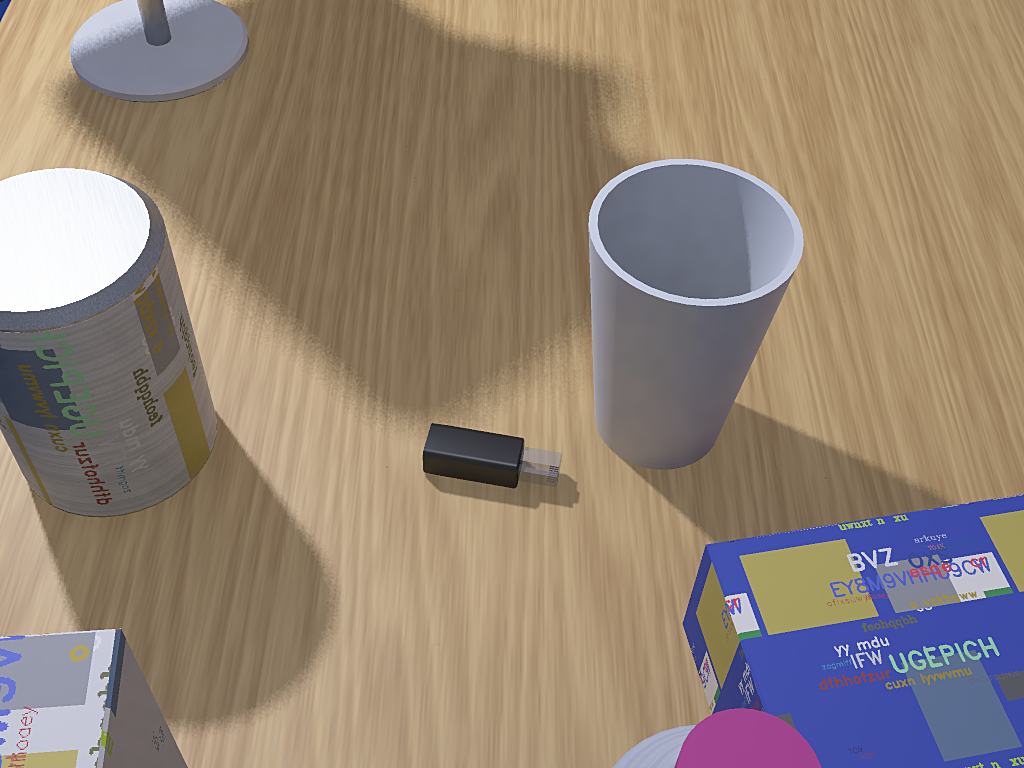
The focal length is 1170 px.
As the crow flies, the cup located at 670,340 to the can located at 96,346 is 0.18 metres.
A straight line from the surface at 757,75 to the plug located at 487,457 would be 0.30 metres long.
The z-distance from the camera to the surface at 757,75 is 0.62 metres.
